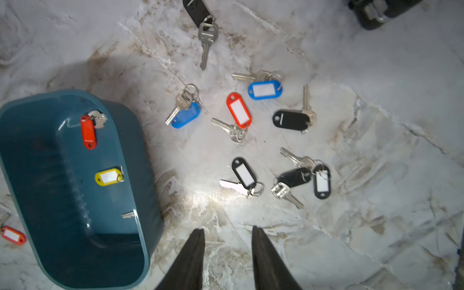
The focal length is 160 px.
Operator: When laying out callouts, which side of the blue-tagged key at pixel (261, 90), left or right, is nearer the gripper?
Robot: left
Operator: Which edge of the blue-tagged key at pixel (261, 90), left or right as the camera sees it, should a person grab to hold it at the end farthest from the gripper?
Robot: right
